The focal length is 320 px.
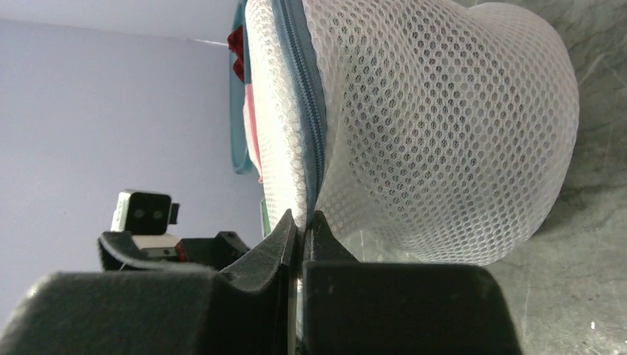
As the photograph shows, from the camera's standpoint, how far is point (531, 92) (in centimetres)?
12.9

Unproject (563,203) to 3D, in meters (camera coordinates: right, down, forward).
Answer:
(0.129, 0.014, 0.168)

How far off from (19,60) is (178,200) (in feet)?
1.53

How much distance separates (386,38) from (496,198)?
84 mm

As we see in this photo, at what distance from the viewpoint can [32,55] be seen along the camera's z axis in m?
0.73

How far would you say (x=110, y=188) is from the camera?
741 millimetres

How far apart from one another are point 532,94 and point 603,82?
5.4cm

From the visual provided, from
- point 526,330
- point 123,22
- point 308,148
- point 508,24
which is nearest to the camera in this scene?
point 308,148

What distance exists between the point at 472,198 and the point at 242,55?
74.8 centimetres

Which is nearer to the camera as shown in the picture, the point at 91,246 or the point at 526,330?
the point at 526,330

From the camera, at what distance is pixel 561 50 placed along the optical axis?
0.459ft

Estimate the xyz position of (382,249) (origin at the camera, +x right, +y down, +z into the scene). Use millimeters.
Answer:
(65, 76, 331)

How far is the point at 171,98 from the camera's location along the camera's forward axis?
2.707ft

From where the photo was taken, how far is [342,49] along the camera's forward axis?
112mm

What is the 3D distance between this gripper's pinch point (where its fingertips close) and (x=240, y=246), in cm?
19.3

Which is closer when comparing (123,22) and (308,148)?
(308,148)

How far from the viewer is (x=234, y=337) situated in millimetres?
41

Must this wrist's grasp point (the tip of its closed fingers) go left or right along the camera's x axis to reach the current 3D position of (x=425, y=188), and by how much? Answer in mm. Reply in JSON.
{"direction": "right", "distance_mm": 51}

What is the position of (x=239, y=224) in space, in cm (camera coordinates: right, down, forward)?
(-20.6, 12.5, 83.2)

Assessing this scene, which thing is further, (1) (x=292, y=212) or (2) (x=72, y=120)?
(2) (x=72, y=120)

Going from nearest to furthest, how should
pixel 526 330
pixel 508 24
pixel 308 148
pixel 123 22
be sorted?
pixel 308 148 < pixel 508 24 < pixel 526 330 < pixel 123 22

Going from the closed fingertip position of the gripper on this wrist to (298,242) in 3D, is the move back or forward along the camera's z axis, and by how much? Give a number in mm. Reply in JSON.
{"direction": "back", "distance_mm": 42}

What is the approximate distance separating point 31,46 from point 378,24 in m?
0.95

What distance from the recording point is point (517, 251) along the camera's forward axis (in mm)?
192

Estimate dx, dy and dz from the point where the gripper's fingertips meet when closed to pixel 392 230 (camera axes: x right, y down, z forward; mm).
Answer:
(40, 7, 2)

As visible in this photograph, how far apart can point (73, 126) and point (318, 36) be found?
85.0cm

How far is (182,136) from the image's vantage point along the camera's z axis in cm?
81.8
